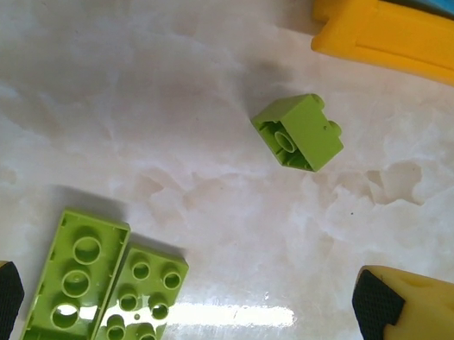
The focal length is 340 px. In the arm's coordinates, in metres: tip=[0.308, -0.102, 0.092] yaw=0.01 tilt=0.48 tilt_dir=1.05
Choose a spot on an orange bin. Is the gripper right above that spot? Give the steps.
Orange bin: at (379, 28)
Spot straight below the gripper: (144, 217)
Error right in the picture ≈ 0.099 m
Error up in the picture ≈ 0.090 m
Picture right, in the arm's axes = (cos(yaw), sin(yaw)) = (cos(0.01), sin(0.01)) = (1.000, 0.010)
Picture up, in the arm's axes = (-sin(yaw), cos(yaw)) = (-0.010, 1.000)
Move = error right × picture right + error up × picture up = 0.099 × (1.000, 0.010) + 0.090 × (-0.010, 1.000) = (0.098, 0.091) m
Goal = tip + move = (0.308, -0.102) + (0.098, 0.091) = (0.406, -0.011) m
Distance to move = √(0.098² + 0.091²) = 0.134 m
Lined up (within 0.02 m)? 0.134 ≥ 0.02, so no
